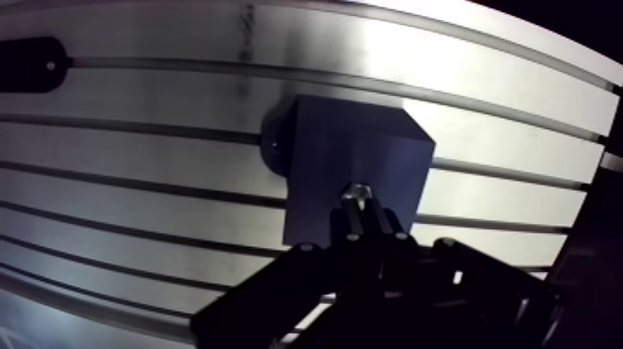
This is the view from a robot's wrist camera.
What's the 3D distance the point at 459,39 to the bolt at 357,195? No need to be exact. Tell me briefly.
Estimated: 14 cm.
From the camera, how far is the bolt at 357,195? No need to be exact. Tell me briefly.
19 cm from the camera.
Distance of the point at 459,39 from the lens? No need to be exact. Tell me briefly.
Close to 22 cm.
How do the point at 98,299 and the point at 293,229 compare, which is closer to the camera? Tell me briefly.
The point at 293,229, by the look of it.
